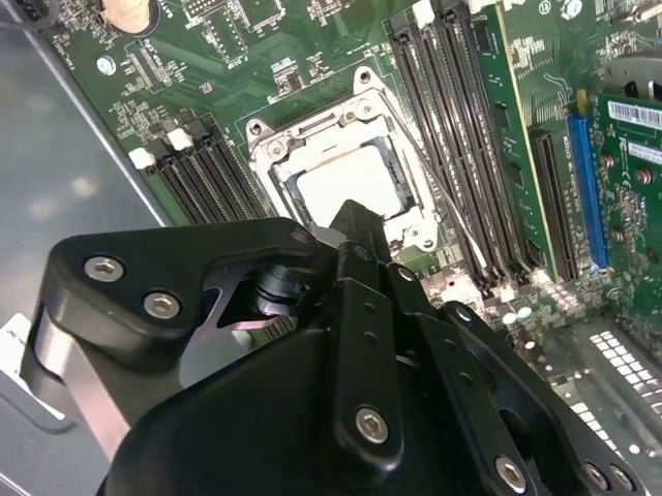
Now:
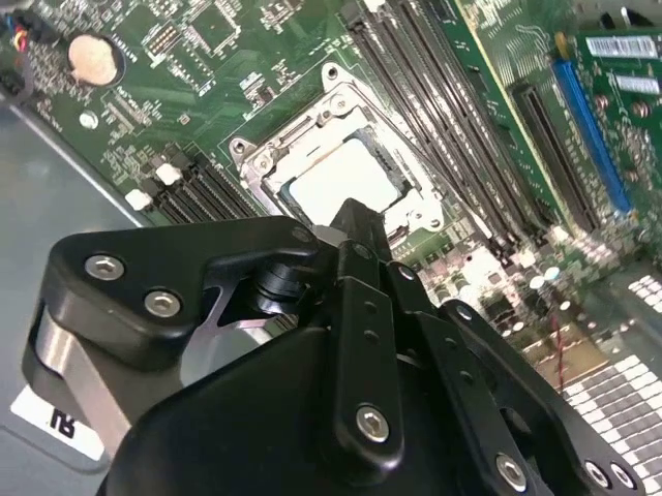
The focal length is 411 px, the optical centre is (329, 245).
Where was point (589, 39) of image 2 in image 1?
[610, 102]
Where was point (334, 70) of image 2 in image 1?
[367, 75]
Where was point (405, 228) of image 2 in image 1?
[399, 243]
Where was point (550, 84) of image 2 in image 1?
[562, 135]
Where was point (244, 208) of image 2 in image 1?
[247, 190]
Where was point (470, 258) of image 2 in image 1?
[452, 284]
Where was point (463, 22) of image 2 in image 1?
[505, 58]
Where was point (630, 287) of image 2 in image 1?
[591, 338]
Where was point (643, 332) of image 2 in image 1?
[596, 382]
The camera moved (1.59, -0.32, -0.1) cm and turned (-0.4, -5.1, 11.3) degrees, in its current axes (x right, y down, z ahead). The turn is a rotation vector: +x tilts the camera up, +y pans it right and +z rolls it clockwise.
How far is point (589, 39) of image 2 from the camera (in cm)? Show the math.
Match in image 1: (610, 102)
Lens distortion: small
With the camera's turn undone = (610, 102) rotated by (0.4, 5.1, -11.3) degrees = (631, 30)
Shift in x = 631 - 589 = 42 px
Pixels from centre = 631 - 329 = 302 px
Depth = (focal length * move right - pixels from centre * move ahead) / shift = (411 * 1.59 - 302 * (-0.1)) / 42 = (653.49 - (-30.2)) / 42 = 683.69 / 42 = 16.3 cm
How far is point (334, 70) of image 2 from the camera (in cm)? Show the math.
Match in image 1: (367, 75)
Lens distortion: small
With the camera's turn undone = (367, 75) rotated by (0.4, 5.1, -11.3) degrees = (369, 62)
Shift in x = 369 - 334 = 35 px
Pixels from centre = 369 - 329 = 40 px
Depth = (focal length * move right - pixels from centre * move ahead) / shift = (411 * 1.59 - 40 * (-0.1)) / 35 = (653.49 - (-4)) / 35 = 657.49 / 35 = 18.8 cm
